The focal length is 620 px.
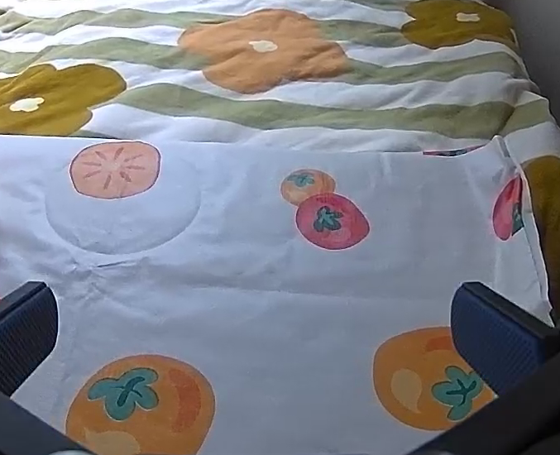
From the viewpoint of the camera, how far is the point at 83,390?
1.237 feet

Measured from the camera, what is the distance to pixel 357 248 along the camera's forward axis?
0.48m

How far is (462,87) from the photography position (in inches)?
37.13

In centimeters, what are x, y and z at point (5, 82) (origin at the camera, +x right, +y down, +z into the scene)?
(-46.2, -23.6, 94.3)

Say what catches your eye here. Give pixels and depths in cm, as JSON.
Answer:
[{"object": "bare cloth", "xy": [241, 230], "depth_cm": 49.0}]

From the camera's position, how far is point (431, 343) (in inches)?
16.59

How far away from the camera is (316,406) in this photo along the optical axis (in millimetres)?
384

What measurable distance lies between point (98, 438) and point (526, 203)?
37.2cm

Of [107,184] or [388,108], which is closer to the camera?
[107,184]

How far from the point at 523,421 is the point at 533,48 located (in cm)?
138.7

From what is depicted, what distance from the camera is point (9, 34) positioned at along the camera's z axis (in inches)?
41.57

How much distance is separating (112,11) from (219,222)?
78.3cm

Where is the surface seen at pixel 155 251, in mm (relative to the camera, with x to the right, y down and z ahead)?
(-95, 20, 467)

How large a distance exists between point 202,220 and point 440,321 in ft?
0.66

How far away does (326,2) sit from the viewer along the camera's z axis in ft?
3.80

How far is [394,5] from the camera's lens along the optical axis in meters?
1.18

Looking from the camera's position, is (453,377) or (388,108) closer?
(453,377)

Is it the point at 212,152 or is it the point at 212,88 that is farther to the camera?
the point at 212,88
